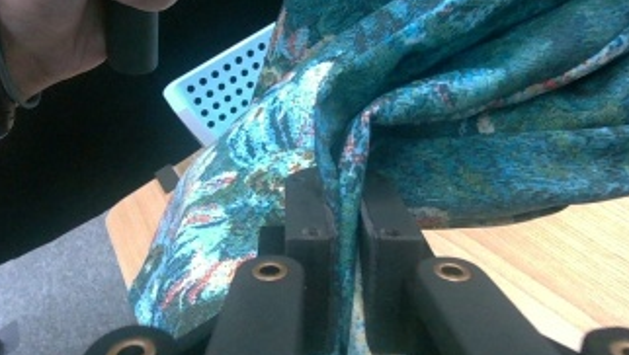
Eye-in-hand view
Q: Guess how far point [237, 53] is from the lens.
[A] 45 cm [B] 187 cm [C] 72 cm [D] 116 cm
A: A
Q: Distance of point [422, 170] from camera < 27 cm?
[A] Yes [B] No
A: A
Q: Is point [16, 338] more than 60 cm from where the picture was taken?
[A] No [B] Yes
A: B
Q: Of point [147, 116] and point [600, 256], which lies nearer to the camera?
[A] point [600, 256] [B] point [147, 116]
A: A
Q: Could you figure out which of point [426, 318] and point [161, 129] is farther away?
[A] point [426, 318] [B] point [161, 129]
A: B
